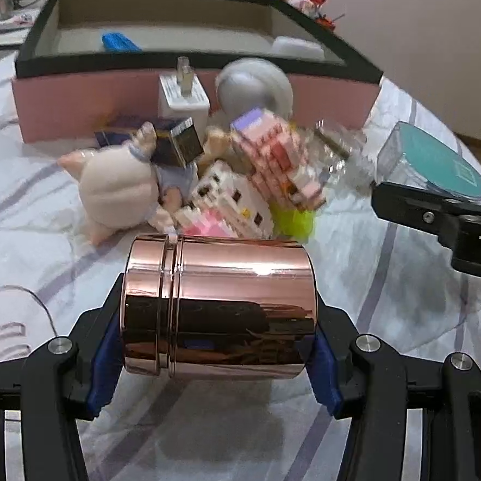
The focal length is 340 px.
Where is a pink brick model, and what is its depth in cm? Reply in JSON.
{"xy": [282, 175], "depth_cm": 14.7}
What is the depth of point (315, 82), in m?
0.231
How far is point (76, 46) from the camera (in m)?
0.298
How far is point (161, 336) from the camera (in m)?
0.082
